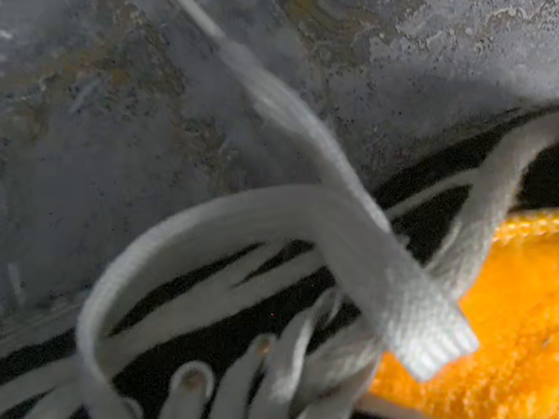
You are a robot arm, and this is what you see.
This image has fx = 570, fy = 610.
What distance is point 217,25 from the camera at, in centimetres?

The depth of point 217,25 is 17.1 centimetres.

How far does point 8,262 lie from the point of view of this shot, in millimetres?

From the lens, point 8,262 is about 163 millimetres away.

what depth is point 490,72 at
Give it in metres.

In camera coordinates, point 490,72 has a depth of 0.189 metres.

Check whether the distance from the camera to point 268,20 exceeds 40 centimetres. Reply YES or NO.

NO

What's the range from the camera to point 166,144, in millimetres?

Point 166,144 lies at roughly 170 millimetres from the camera.

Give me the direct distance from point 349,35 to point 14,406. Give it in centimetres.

The vector from point 349,35 to point 14,406 has a length of 12.2 centimetres.

